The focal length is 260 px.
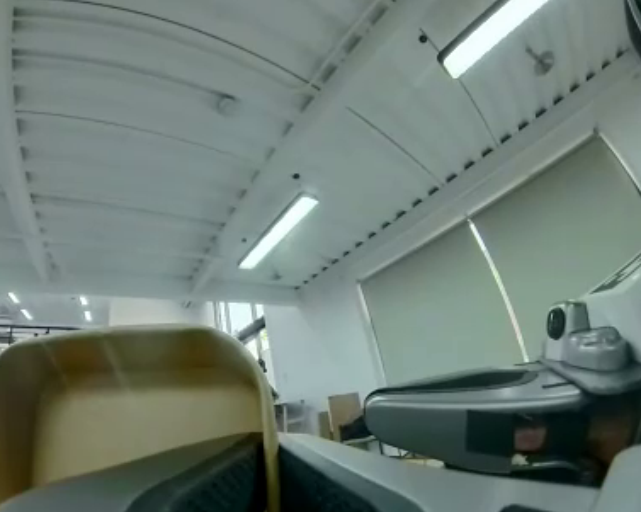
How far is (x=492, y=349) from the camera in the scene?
9.783ft

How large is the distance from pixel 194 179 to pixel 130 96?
95.2cm

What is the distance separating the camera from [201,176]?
2.24m

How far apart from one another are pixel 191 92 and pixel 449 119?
2.35 m

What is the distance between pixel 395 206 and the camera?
3.56 meters

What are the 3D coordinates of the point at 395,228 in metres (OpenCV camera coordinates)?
(1.099, -0.412, 3.876)

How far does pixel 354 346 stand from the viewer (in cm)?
407.6

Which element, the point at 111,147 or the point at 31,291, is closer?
the point at 111,147

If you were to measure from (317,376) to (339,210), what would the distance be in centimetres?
302.4

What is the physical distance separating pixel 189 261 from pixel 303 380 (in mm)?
3128

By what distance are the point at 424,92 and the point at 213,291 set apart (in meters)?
3.75

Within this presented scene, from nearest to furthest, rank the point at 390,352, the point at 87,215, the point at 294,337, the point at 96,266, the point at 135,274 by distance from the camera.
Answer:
the point at 87,215, the point at 96,266, the point at 135,274, the point at 390,352, the point at 294,337

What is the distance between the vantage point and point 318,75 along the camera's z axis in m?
1.83

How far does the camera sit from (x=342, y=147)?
2.48m

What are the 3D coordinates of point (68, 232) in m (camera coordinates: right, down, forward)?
(-2.694, -0.409, 2.029)

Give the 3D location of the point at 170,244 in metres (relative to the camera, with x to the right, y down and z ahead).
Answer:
(-1.840, -0.208, 2.880)

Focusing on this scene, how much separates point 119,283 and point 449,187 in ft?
15.43

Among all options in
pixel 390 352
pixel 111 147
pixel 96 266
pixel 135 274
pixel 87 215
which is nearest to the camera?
pixel 111 147

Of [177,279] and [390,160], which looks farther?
[177,279]

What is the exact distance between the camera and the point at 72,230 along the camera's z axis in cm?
204.2

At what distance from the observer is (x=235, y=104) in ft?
5.92

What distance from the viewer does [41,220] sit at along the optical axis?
1738mm

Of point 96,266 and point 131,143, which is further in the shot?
point 96,266
